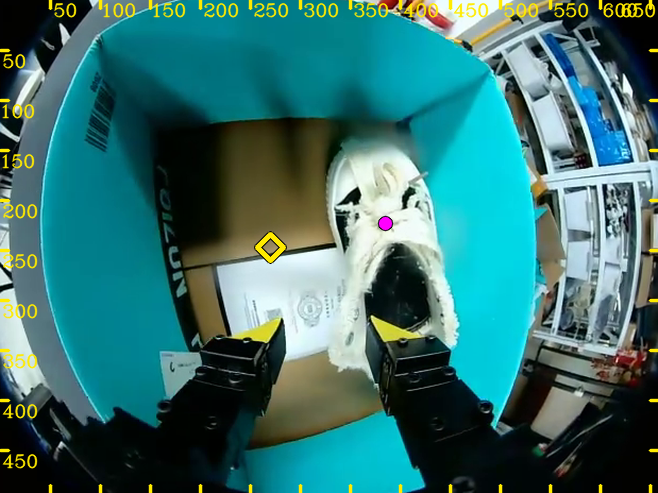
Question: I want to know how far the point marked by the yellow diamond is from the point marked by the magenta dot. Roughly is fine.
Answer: 11 cm

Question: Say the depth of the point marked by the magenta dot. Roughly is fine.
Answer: 15 cm

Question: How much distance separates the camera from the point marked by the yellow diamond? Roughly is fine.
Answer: 21 cm

